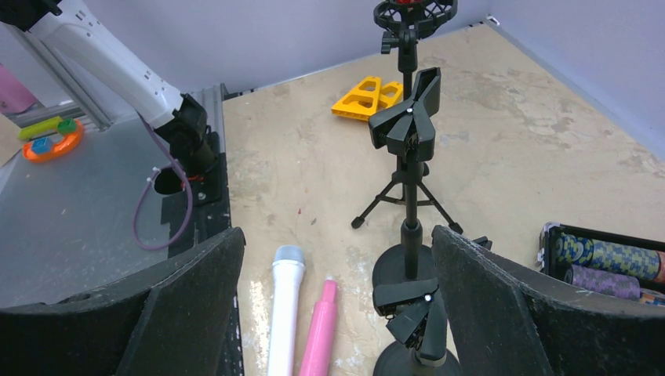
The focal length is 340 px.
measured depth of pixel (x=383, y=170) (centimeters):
62
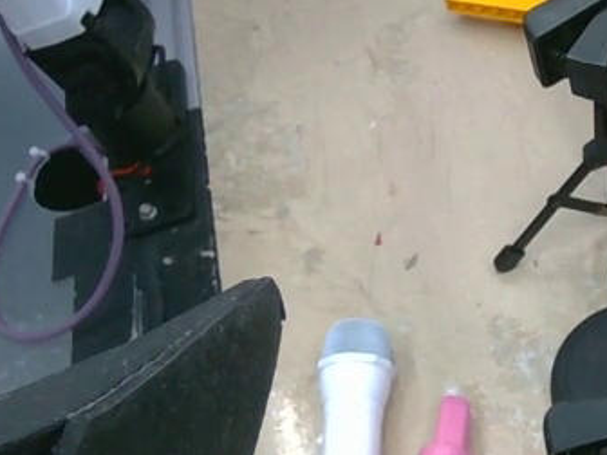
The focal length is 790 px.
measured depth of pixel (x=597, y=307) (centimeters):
49
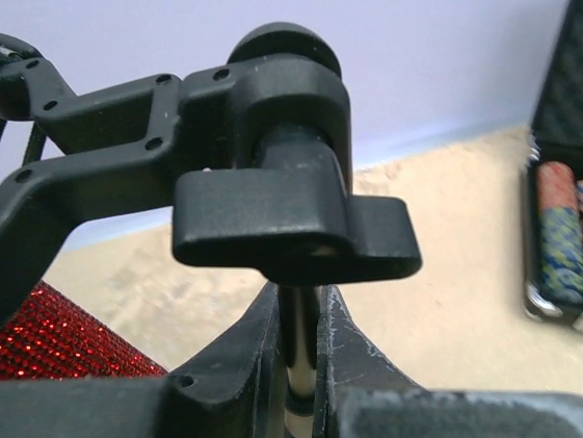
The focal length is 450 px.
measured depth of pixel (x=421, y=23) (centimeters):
48
